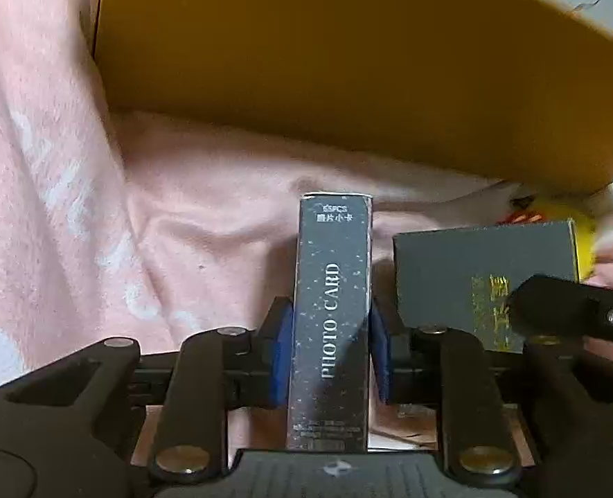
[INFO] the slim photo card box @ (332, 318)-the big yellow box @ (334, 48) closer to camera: the slim photo card box
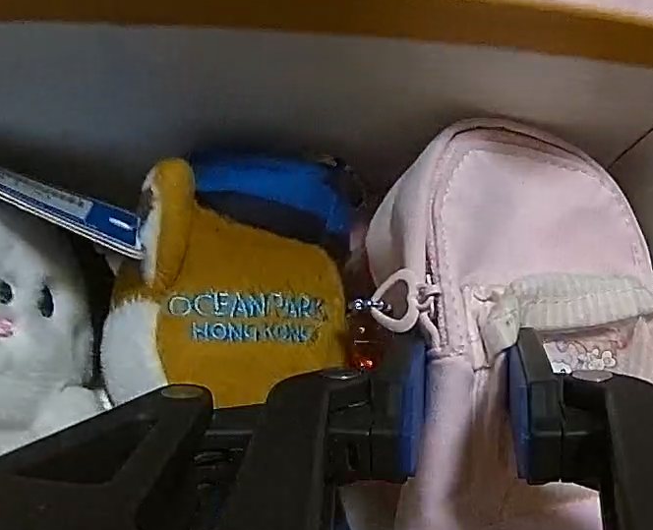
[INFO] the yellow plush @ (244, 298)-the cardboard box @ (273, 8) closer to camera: the cardboard box
